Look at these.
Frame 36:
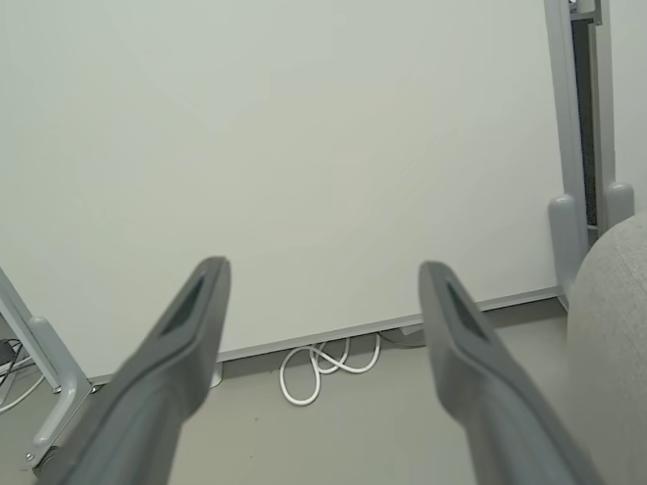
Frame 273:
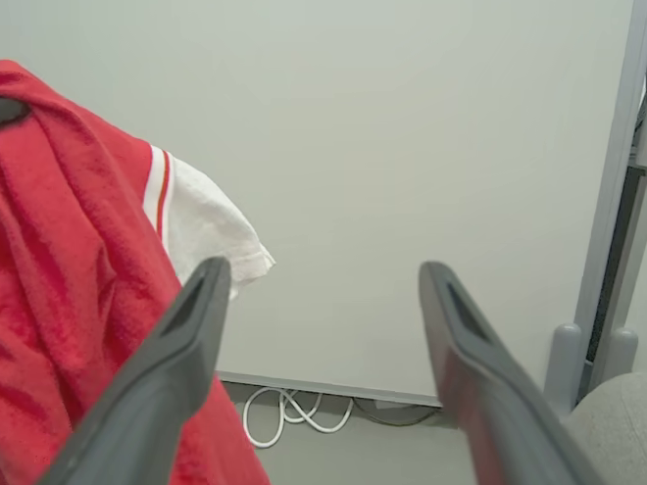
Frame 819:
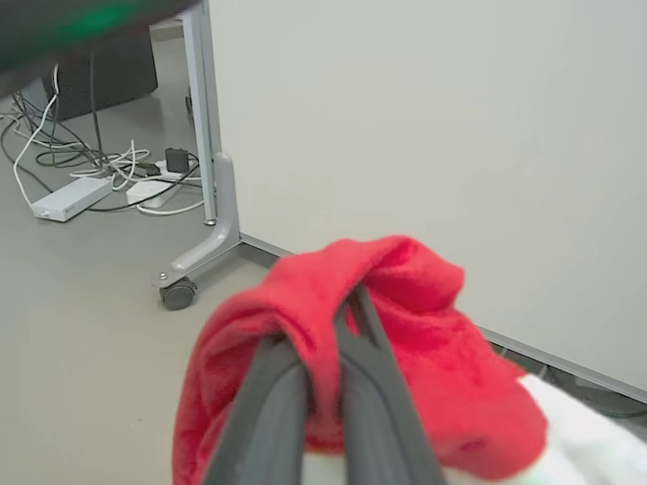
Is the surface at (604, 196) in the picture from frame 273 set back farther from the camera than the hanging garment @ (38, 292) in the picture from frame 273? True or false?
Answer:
True
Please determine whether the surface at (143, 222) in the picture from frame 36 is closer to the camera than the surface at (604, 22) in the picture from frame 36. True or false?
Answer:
False
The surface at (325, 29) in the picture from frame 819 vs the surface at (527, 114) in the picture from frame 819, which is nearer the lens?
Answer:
The closer one is the surface at (527, 114) in the picture from frame 819.
